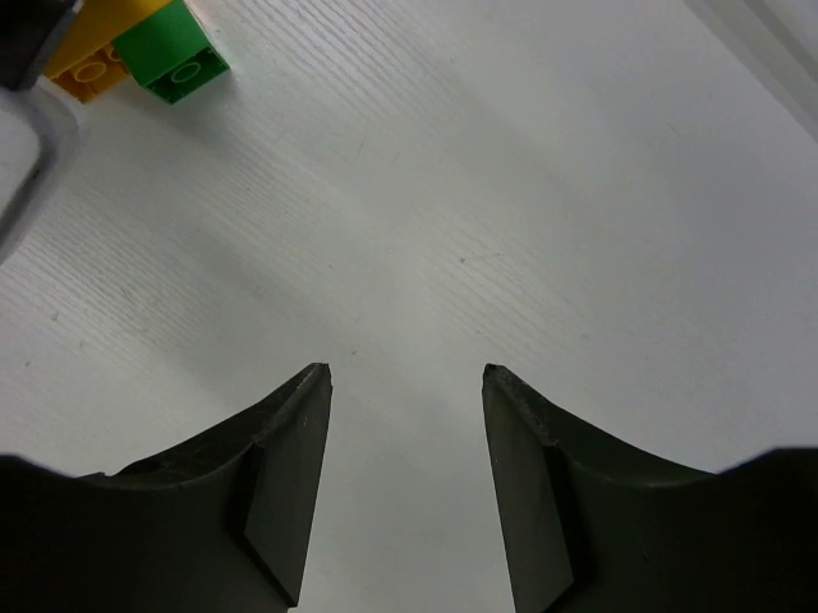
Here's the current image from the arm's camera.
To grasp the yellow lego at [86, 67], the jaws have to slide left.
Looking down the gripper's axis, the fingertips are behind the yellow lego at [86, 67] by 4.8 inches.
